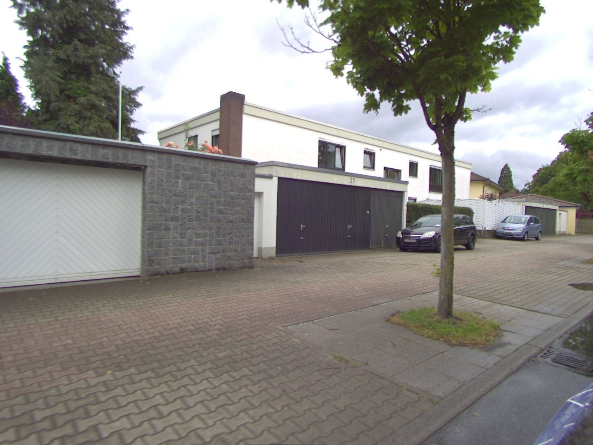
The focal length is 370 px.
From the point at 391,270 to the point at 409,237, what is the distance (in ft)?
18.7

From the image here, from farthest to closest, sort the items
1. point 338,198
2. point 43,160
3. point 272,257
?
point 338,198 → point 272,257 → point 43,160

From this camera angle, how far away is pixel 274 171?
1164cm

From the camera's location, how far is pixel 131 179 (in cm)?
683

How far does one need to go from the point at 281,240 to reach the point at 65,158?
7.06m

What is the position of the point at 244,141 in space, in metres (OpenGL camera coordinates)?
(-2.59, 3.84, -18.07)

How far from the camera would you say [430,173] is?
30651mm

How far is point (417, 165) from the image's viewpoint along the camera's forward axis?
29523mm

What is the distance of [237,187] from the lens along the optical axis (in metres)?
8.02

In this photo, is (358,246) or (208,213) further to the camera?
(358,246)

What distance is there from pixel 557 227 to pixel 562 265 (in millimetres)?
27218

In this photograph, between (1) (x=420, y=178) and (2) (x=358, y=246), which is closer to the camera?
(2) (x=358, y=246)

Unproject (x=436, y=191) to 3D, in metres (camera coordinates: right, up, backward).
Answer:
(11.66, 2.54, -31.25)

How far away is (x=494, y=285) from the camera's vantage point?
7.88 meters

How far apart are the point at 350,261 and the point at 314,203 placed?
3.34 metres

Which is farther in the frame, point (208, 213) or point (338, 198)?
point (338, 198)

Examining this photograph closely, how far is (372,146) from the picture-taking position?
25.2 m

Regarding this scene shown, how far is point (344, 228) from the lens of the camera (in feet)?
46.4

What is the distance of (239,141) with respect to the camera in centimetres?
1794

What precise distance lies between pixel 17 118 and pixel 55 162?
16007 millimetres

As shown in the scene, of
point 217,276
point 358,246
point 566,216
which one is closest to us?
point 217,276

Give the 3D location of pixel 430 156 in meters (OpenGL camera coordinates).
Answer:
(10.91, 5.19, -30.40)

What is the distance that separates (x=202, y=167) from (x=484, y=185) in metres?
48.1
